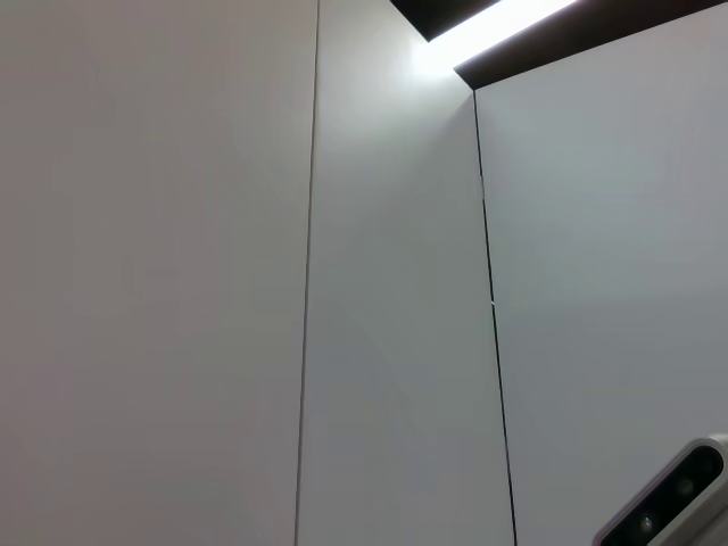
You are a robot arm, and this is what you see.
At what distance from the camera does the spot at <208, 67> appear? Tell me briefly.
Answer: Depth: 59.8 centimeters.
As seen in the photo, which lies farther from the camera: the spot at <596, 116> or the bright ceiling light strip at <489, 21>? Tell me briefly.
Answer: The bright ceiling light strip at <489, 21> is farther.
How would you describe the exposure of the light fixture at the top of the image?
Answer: Overexposed and glaring white.
Relative to the camera, is the spot at <540, 331> farther off than the spot at <300, 90>? Write 1 for yes and 0 for no.
Answer: 1
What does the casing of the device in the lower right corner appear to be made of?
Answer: The casing appears to be made of light grey metal or plastic.
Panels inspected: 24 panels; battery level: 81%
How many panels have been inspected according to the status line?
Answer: According to the status line, 24 panels have been inspected.
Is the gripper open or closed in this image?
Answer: This cannot be determined, as no gripper fingers or jaws are clearly visible.
